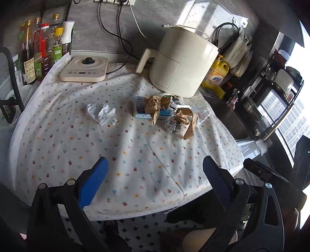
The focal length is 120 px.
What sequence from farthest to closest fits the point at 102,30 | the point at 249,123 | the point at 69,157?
the point at 249,123 → the point at 102,30 → the point at 69,157

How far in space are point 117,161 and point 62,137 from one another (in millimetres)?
134

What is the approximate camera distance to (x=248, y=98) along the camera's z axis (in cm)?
61.0

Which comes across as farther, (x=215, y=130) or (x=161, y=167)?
(x=215, y=130)

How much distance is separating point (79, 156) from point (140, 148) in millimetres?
132

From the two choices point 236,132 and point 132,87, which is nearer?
point 132,87

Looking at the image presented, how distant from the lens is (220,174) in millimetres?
76

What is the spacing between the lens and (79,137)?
215 mm

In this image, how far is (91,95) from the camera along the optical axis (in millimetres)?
309

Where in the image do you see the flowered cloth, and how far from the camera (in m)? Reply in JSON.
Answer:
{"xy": [135, 155], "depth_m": 0.239}

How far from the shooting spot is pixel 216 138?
358 millimetres

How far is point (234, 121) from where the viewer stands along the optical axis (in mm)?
647

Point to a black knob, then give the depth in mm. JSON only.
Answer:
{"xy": [88, 61], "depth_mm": 378}

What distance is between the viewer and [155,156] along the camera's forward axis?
0.254m

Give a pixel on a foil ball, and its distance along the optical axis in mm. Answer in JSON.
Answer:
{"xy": [173, 125], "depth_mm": 302}

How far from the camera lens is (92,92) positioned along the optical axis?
0.316 m

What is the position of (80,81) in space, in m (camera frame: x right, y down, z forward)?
(-0.242, -0.140, 0.313)

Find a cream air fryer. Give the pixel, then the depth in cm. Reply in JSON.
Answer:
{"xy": [182, 62], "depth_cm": 35.5}

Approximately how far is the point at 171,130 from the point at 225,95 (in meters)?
0.640

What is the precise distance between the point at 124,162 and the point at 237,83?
88.5 cm

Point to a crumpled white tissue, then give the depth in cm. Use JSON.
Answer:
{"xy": [102, 113], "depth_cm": 26.1}

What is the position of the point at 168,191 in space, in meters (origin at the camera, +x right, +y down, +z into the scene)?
(0.027, 0.132, 0.205)
